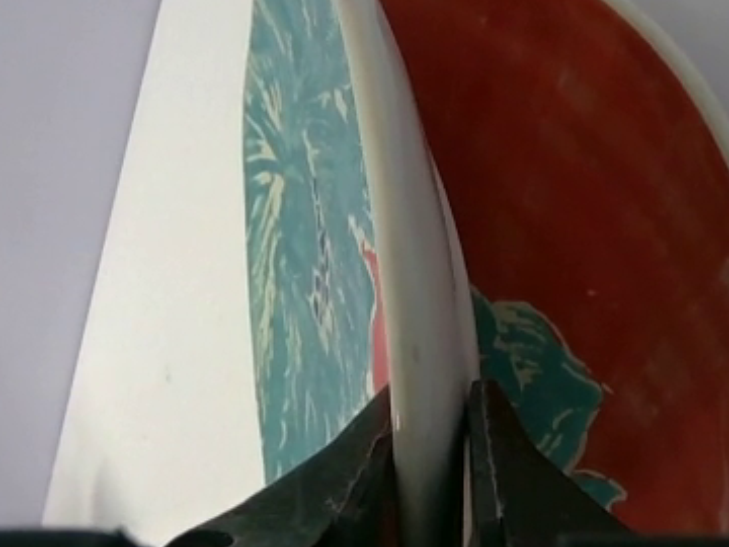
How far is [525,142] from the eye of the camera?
7.63 inches

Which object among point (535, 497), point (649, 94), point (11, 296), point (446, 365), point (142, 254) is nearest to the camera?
point (535, 497)

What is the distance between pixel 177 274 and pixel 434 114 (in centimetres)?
29.7

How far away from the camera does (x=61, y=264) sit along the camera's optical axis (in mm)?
629

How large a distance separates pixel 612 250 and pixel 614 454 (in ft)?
0.161

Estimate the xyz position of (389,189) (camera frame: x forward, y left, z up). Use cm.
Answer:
(13.5, -0.5, 1.4)

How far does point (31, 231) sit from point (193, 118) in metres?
0.214

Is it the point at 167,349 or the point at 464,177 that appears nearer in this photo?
the point at 464,177

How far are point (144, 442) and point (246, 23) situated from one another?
0.324m

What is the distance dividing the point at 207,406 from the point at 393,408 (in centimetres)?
35.2

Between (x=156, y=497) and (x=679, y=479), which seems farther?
(x=156, y=497)

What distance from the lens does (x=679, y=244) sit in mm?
156

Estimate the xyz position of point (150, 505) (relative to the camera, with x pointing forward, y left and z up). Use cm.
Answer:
(57.4, 14.8, -16.2)

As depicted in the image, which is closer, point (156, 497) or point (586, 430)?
point (586, 430)

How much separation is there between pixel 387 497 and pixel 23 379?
0.709m

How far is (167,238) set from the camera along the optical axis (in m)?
0.495

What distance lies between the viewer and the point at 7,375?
0.726 metres

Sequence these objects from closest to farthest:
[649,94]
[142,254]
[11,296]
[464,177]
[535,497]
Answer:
[535,497]
[649,94]
[464,177]
[142,254]
[11,296]

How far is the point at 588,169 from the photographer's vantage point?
0.581 feet

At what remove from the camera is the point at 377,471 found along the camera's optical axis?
0.323ft

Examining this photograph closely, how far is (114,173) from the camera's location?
56.9 centimetres

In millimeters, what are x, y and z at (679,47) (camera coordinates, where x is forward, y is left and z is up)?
(161, -66, 48)

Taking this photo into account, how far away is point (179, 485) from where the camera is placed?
0.514 metres
